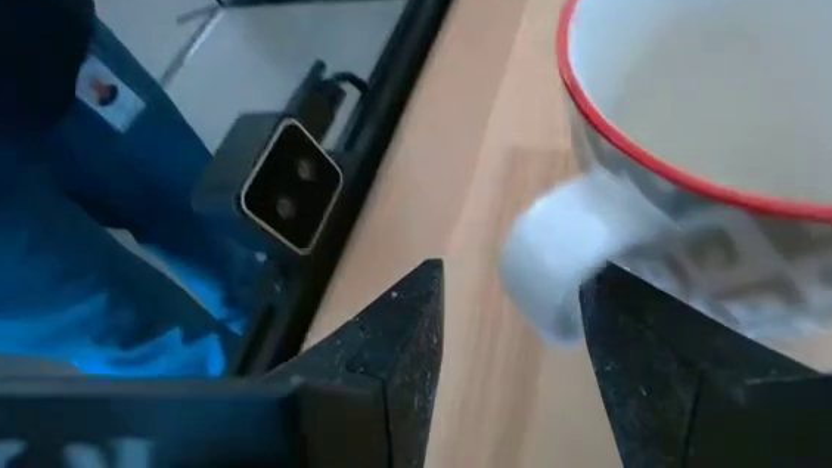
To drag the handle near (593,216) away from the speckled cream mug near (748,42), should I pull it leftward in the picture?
yes
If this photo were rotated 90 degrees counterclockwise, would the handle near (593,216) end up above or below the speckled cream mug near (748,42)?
below
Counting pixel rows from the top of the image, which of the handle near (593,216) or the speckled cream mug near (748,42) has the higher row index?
the handle
